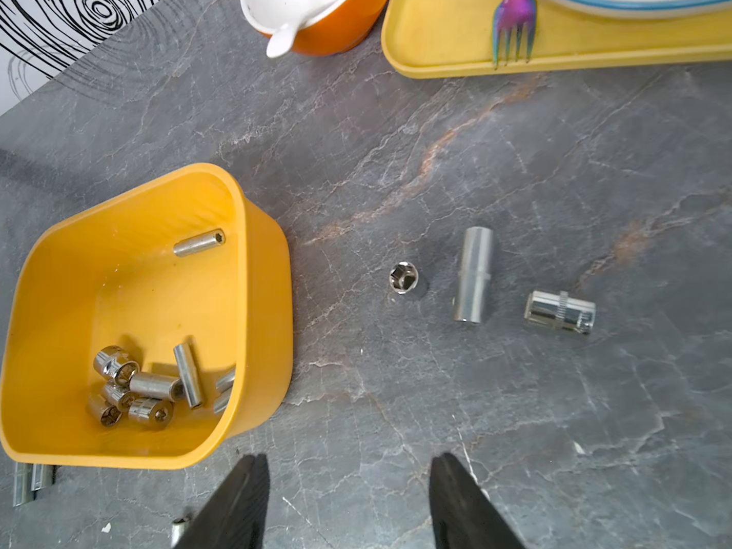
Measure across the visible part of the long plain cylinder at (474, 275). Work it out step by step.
Actual size ≈ 4.7 cm
Edges: (468, 321), (481, 226)
Size in the image = sqrt((481 - 468)^2 + (321 - 226)^2) = 96 px
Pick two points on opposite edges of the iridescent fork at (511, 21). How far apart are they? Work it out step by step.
Actual size ≈ 2.4 cm
Edges: (493, 20), (535, 23)
Size in the image = sqrt((535 - 493)^2 + (23 - 20)^2) = 42 px
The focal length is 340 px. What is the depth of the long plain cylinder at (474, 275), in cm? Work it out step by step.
Depth = focal length * actual size / size in the image = 340 * 4.7 / 96 = 16.6 cm
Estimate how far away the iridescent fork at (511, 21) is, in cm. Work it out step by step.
Depth = focal length * actual size / size in the image = 340 * 2.4 / 42 = 19.4 cm
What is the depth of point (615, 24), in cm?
18.1
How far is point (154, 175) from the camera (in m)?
0.34
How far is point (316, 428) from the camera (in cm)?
21.7
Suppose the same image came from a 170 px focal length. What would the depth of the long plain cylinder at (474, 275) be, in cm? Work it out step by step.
Depth = focal length * actual size / size in the image = 170 * 4.7 / 96 = 8.3 cm
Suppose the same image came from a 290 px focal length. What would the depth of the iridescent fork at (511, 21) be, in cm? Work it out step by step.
Depth = focal length * actual size / size in the image = 290 * 2.4 / 42 = 16.6 cm
